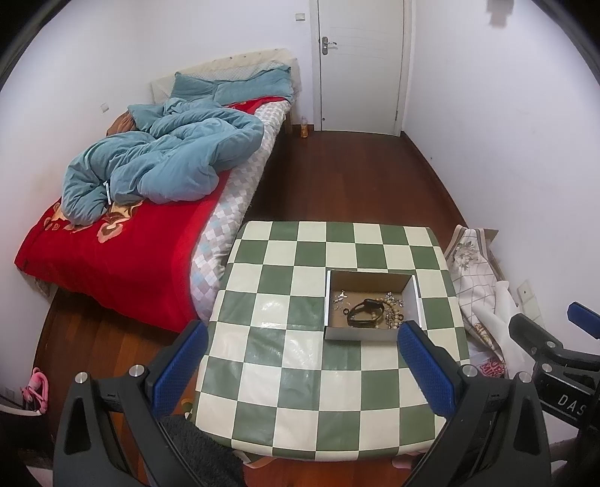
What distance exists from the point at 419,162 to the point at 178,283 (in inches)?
81.25

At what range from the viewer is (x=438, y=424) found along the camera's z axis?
29.5cm

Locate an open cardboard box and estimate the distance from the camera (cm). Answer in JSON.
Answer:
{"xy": [362, 332], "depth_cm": 38.5}

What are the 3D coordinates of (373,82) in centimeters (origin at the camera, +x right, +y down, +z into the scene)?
(70.2, -167.3, 170.0)

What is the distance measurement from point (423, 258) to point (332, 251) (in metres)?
0.248

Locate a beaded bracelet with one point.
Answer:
(392, 313)

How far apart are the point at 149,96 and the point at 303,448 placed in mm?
3037

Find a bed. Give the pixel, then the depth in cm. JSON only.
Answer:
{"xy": [124, 232], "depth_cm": 59.6}

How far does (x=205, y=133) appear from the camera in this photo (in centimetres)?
69.1

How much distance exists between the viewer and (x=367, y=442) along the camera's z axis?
296 mm

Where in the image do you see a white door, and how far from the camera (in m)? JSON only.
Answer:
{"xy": [362, 64], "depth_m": 1.561}

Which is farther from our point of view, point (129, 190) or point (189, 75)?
point (189, 75)

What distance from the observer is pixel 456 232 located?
32.21 inches

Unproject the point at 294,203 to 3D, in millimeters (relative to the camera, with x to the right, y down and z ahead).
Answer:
(-44, -318, 1420)

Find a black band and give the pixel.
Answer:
(366,312)

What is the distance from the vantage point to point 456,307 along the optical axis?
0.453 metres

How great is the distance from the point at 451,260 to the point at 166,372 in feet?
3.330

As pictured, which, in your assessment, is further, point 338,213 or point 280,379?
point 338,213

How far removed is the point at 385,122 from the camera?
203.9 cm

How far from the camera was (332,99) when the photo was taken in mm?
1908

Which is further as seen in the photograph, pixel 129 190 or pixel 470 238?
pixel 470 238

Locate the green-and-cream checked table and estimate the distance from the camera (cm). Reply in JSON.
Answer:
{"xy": [300, 375], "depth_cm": 39.2}

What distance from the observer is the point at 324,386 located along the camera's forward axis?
1.232 ft
